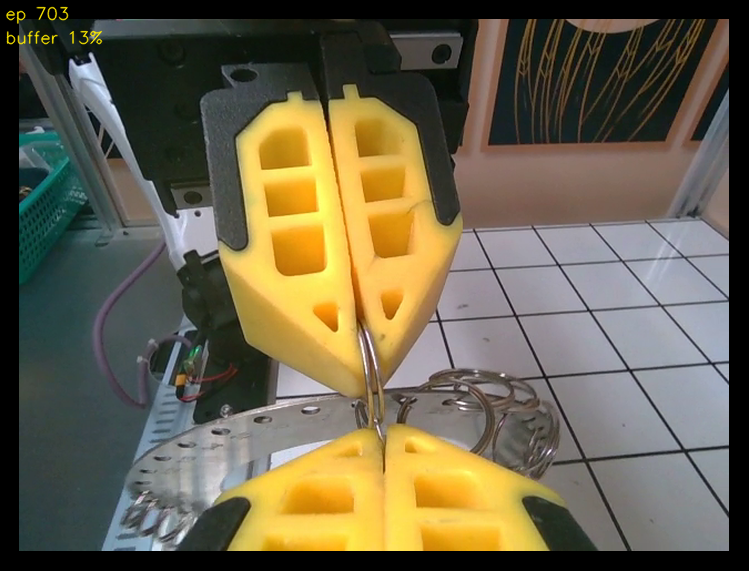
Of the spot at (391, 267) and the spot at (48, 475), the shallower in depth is the spot at (391, 267).
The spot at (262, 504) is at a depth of 6.3 cm.
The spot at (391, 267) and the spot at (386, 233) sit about 1.0 cm from each other.
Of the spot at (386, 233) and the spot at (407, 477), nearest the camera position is the spot at (407, 477).
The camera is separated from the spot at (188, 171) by 13.2 cm.
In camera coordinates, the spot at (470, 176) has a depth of 73.8 cm.
